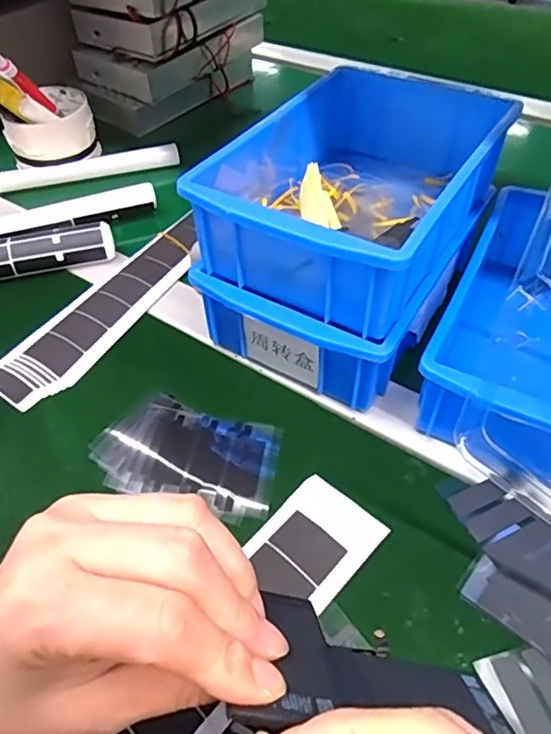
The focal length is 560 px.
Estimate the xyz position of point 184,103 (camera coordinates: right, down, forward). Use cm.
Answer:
(-10.6, -30.4, 63.2)

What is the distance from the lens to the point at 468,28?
78.2cm

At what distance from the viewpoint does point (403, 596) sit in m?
0.28

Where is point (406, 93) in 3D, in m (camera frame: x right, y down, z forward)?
(0.094, -0.197, 0.401)

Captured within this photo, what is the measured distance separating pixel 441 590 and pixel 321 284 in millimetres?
166

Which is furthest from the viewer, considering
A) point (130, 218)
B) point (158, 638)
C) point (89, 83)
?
point (89, 83)

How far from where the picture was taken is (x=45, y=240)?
0.44 meters

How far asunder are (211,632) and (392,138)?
14.59 inches

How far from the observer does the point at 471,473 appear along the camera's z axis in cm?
32.6

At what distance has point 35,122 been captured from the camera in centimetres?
51.4

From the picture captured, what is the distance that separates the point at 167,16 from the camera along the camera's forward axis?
553mm

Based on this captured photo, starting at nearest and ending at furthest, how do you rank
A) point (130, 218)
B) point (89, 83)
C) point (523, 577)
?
point (523, 577) → point (130, 218) → point (89, 83)

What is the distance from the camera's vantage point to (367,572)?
11.41 inches

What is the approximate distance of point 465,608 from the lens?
281mm

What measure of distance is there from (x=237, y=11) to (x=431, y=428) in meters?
0.56

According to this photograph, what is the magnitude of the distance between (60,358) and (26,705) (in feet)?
0.82

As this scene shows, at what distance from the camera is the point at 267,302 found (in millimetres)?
327

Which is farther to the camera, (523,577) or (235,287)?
(235,287)

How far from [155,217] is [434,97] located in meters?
0.26

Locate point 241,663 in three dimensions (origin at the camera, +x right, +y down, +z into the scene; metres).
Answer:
(-0.010, 0.083, 0.162)

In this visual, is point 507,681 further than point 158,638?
Yes

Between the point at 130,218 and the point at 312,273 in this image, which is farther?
the point at 130,218

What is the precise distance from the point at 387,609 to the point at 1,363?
288 millimetres
